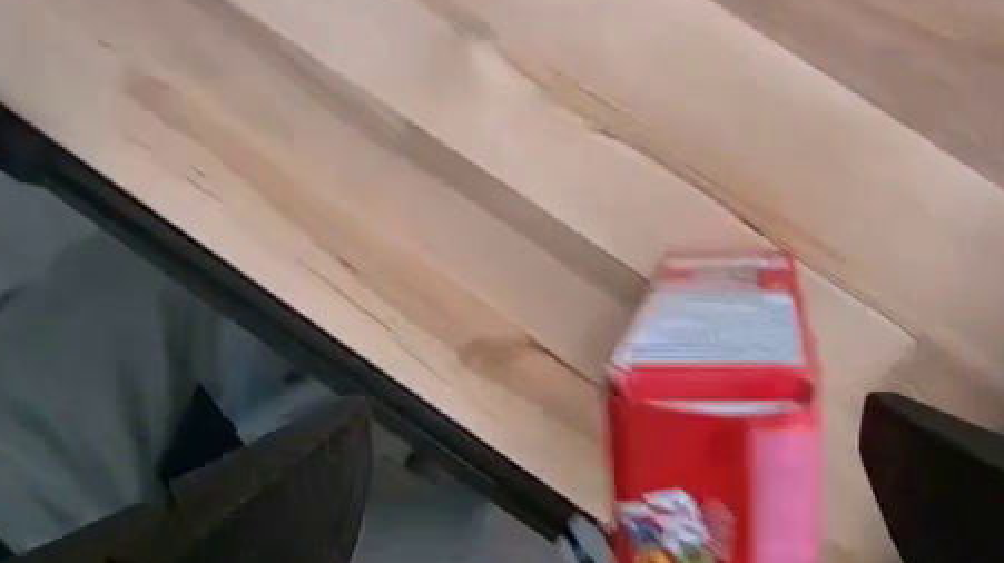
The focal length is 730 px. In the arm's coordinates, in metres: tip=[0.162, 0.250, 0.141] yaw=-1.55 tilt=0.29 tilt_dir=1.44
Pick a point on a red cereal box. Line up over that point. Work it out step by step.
Red cereal box: at (713, 412)
Going straight down, the gripper lands at: (716, 220)
Offset right in the image ≈ 0.011 m
Offset up in the image ≈ -0.012 m
Image right, in the arm's axes = (cos(yaw), sin(yaw)) = (cos(-1.55), sin(-1.55)) = (0.021, -1.000)
Image up, in the arm's axes = (-sin(yaw), cos(yaw)) = (1.000, 0.021)
Move = offset right × image right + offset up × image up = 0.011 × (0.021, -1.000) + (-0.012) × (1.000, 0.021) = (-0.012, -0.011) m
New position = tip + move = (0.162, 0.250) + (-0.012, -0.011) = (0.150, 0.239) m
Distance to move = √((-0.012)² + (-0.011)²) = 0.016 m
Lined up before moving (within 0.02 m)? 0.016 < 0.02, so yes
